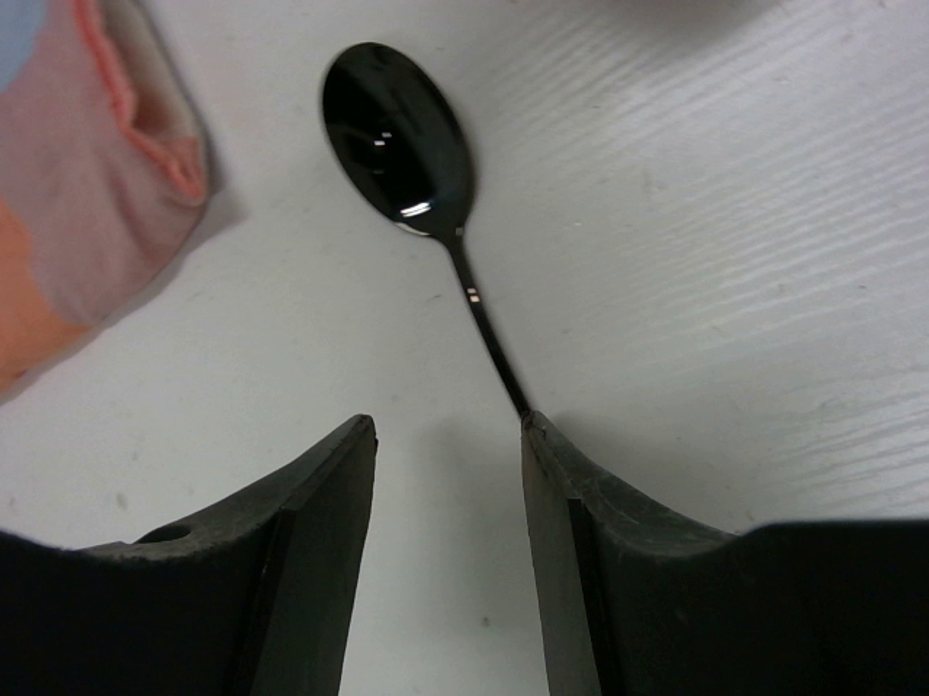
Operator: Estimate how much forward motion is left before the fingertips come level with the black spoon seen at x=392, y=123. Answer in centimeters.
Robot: Approx. 6.4 centimeters.
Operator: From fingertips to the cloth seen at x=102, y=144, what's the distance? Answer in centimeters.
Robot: Approx. 14.3 centimeters.
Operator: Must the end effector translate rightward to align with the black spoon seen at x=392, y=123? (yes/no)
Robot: No.
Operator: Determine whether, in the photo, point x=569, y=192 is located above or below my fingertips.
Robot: Above.
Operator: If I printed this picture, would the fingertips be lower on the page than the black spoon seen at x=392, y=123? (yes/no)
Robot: Yes.
